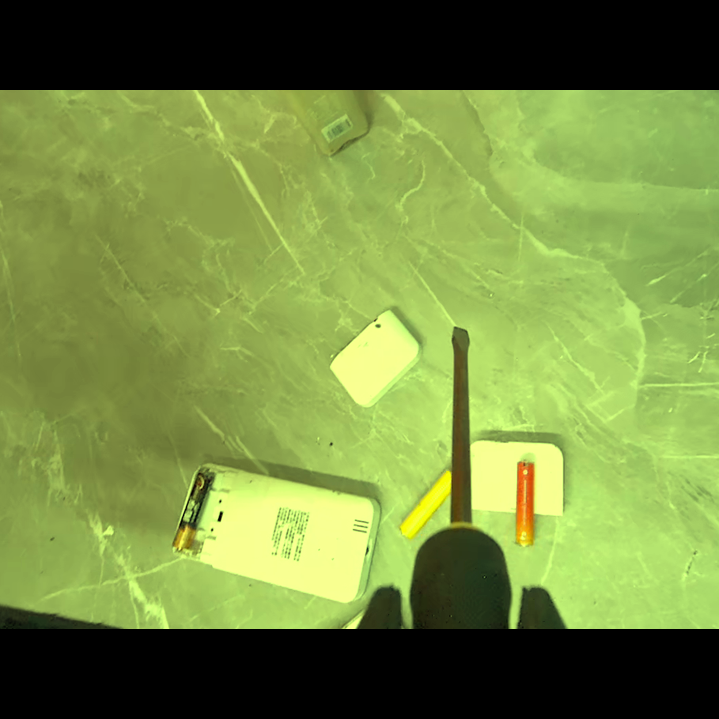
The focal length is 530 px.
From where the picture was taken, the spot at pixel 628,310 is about 30.6 cm away.
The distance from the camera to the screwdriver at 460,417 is 14.8 cm.
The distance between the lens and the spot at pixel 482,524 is 31.3 cm.
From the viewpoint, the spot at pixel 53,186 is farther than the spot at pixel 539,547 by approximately 22.3 cm.
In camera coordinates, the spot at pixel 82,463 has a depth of 42.9 cm.
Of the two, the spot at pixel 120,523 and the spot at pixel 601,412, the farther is the spot at pixel 120,523.
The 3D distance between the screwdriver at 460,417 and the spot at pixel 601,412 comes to 19.1 cm.
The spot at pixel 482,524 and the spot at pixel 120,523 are 24.6 cm apart.
